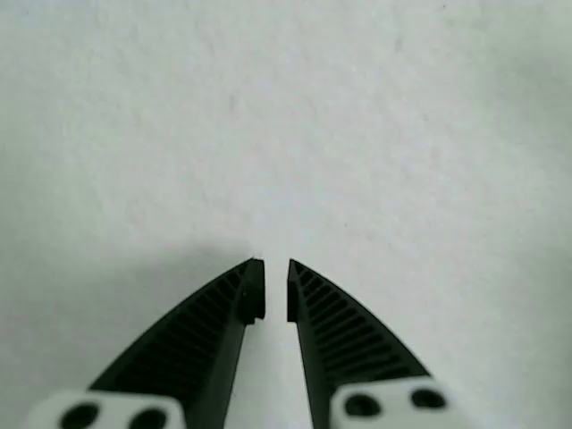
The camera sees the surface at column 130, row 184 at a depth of 0.16 meters.
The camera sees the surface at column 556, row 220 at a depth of 0.17 meters.
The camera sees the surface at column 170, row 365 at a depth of 0.08 meters.
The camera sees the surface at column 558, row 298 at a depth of 0.16 meters.
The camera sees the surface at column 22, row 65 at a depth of 0.16 meters.
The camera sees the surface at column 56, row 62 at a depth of 0.16 meters.
